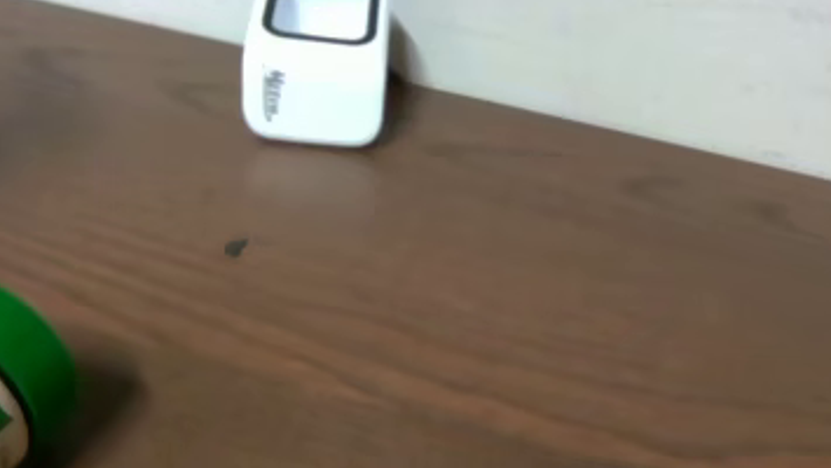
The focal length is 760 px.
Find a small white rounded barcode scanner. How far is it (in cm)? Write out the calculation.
Position in the image: (319, 19)
Endpoints: (243, 46), (388, 59)
Size in the image = sqrt((388 - 243)^2 + (59 - 46)^2) = 146 px
True size: about 8.7 cm
Distance = focal length * true size / size in the image = 760 * 8.7 / 146 = 45.3 cm
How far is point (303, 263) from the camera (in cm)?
38.8
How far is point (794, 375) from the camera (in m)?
0.376
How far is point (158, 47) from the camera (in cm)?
58.3
